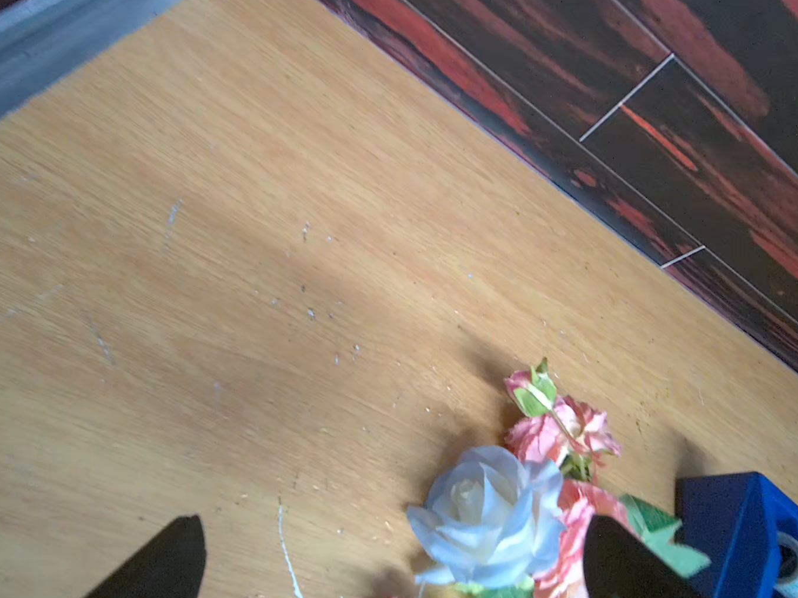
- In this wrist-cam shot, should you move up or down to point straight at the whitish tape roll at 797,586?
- Down.
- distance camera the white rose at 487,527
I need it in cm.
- 20.8 cm.
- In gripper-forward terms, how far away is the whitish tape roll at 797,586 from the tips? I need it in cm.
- 10.3 cm.
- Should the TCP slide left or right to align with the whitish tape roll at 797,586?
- Right.
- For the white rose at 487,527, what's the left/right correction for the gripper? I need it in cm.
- Right 5.5 cm.
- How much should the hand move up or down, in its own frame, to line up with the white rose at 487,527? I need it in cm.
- Down 10.0 cm.
